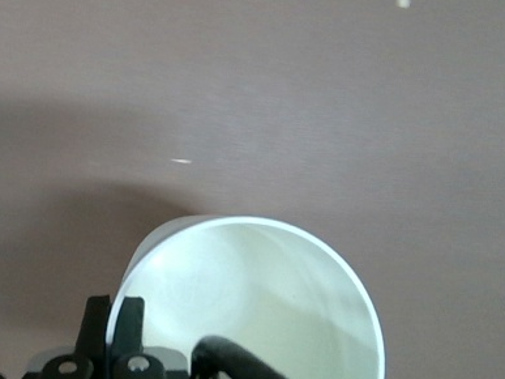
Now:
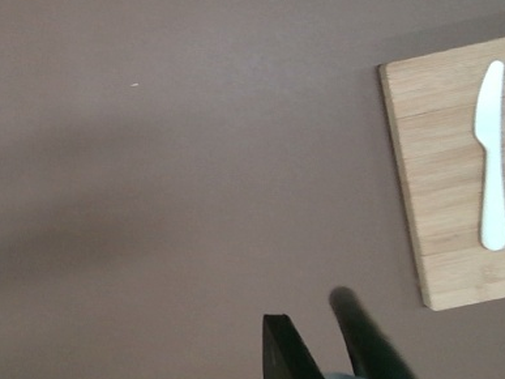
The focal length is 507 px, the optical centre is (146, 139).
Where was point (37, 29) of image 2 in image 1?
out of view
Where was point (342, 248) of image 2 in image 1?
out of view
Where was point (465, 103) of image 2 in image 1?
out of view
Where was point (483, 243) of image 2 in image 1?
out of view
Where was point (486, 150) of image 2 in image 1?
out of view
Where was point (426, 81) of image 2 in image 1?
out of view
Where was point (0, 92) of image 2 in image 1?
out of view
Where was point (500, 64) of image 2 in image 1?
out of view
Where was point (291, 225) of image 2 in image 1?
out of view
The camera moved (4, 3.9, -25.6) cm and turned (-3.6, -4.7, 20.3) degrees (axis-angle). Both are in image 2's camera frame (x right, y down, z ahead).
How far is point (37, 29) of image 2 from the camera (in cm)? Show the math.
In image 1: out of view, so can't triangulate
Estimated depth ~ 47.8 cm
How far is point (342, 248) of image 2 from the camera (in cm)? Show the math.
In image 1: out of view, so can't triangulate
Estimated depth ~ 48.4 cm
